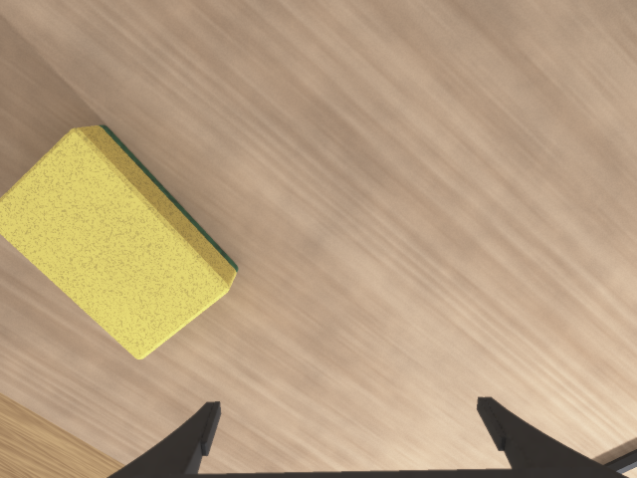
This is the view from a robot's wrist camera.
Q: Estimate the extra distance from the camera to the pencil at pixel (624, 462) compared with pixel (585, 168). Don't use digits.
A: six centimetres
Q: Camera-to-sponge at pixel (114, 240) range? Don't use digits.
A: twenty-three centimetres
Q: Find the depth of pixel (106, 63). Don't use digits.
A: twenty-three centimetres
